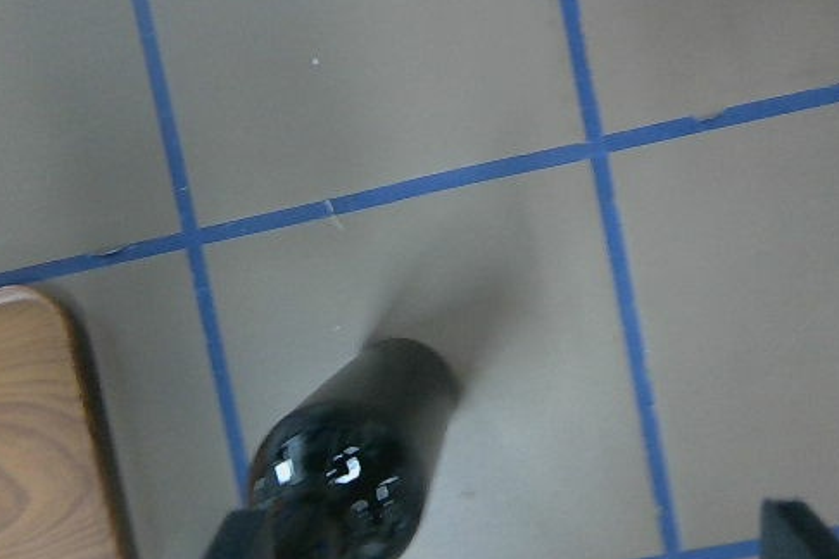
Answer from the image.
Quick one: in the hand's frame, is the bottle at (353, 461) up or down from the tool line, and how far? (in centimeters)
You'd move 4.2 centimetres down.
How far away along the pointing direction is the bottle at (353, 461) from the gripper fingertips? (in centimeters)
Approx. 13.7 centimetres.
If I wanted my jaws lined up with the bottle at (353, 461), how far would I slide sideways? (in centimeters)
Estimate: 4.9 centimetres left.
